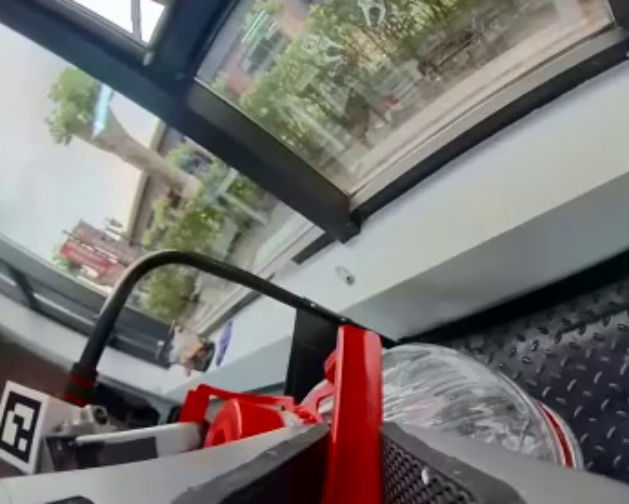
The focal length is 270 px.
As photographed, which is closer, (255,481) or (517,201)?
(255,481)

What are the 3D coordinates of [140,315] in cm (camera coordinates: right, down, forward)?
(-113.2, 37.7, 162.6)

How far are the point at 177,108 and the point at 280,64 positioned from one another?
0.862ft

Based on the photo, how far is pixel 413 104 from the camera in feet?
2.14

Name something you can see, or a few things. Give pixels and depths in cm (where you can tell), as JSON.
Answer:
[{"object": "jug", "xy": [493, 395]}, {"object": "handle", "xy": [342, 457], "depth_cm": 8.2}]

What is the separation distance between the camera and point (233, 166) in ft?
2.28

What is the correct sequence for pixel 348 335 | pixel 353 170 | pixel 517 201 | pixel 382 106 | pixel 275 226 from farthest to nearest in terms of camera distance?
pixel 275 226 > pixel 353 170 > pixel 382 106 > pixel 517 201 > pixel 348 335

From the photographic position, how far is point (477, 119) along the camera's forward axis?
54.8cm

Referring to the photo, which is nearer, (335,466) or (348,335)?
(335,466)

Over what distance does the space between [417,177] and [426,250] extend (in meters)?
0.23

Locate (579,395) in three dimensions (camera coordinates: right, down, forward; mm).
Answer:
(449, 232, 299)

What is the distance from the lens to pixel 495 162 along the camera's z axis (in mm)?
503

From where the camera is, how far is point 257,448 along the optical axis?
0.255 feet

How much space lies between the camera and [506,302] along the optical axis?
517mm

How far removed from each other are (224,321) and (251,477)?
5.014 feet

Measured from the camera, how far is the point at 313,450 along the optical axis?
0.269ft

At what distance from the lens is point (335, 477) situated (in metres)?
0.08

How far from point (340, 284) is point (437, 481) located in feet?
2.21
